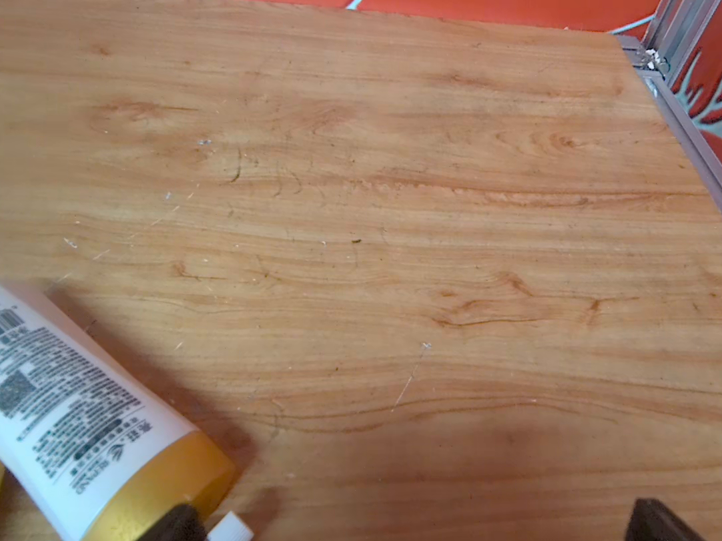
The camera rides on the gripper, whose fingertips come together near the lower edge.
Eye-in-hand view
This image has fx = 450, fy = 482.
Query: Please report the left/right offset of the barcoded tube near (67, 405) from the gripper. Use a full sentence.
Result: The horizontal offset in the image from the tool tip to the barcoded tube near (67, 405) is 4.5 in to the left.
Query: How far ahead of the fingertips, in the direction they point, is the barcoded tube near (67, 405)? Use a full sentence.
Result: Measured along the approach axis, the fingertips are short of the barcoded tube near (67, 405) by 1.9 in.
